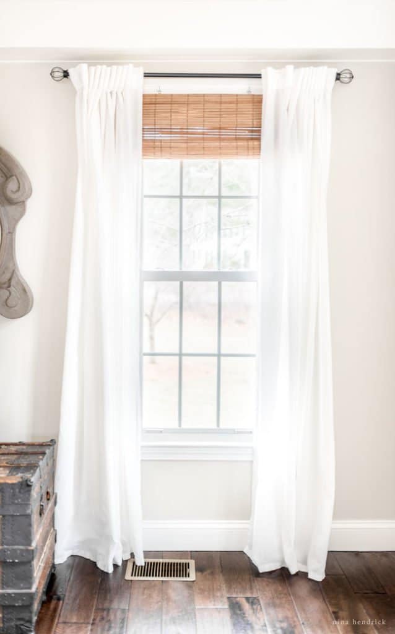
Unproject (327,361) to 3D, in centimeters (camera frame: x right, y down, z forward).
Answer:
(62, 21, 258)

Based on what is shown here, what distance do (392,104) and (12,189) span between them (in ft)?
6.26

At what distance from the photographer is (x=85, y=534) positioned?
270cm

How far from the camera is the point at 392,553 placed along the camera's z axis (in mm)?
2816

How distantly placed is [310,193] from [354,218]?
304 mm

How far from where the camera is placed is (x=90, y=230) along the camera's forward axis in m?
2.58

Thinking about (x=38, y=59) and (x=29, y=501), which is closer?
(x=29, y=501)

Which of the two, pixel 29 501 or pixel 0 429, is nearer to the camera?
pixel 29 501

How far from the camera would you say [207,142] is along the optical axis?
103 inches

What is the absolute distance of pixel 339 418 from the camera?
9.17 feet

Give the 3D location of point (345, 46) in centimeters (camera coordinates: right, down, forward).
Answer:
(68, -124, 248)

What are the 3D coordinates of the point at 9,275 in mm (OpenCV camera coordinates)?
(-911, -203, 2613)

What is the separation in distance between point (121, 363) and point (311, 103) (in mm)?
1531

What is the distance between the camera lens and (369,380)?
9.15 feet

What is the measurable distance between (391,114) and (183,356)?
1.61m

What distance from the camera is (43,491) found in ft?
7.77

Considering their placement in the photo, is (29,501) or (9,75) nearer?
(29,501)

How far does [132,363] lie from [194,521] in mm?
913

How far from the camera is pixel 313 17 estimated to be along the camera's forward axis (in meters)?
2.46

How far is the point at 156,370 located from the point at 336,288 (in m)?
1.03

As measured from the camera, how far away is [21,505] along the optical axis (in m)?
2.13
